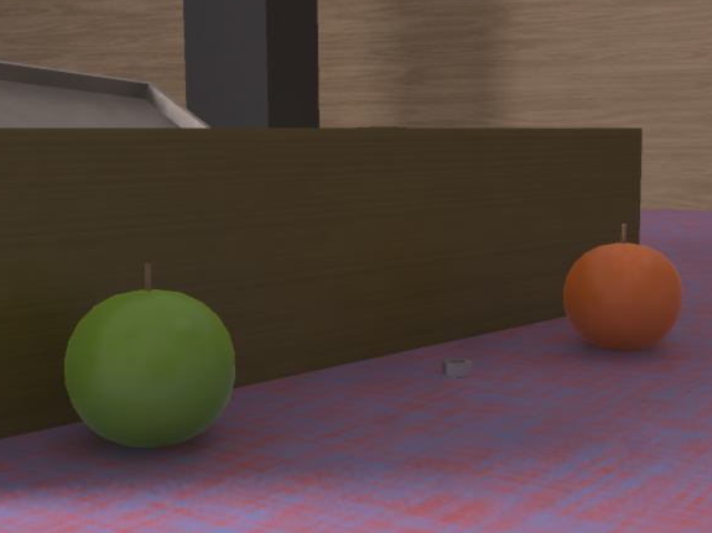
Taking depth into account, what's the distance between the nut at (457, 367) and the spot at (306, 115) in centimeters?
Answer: 172.5
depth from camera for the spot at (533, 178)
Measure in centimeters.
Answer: 68.1
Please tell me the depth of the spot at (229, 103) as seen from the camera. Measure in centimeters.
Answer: 217.2
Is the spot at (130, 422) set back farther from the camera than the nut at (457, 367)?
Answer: nope
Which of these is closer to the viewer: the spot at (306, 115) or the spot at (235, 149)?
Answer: spot at (235, 149)
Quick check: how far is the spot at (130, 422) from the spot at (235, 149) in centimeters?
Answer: 16.0
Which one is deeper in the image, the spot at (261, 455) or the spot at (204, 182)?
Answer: spot at (204, 182)
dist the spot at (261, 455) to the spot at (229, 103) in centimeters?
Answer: 181.9
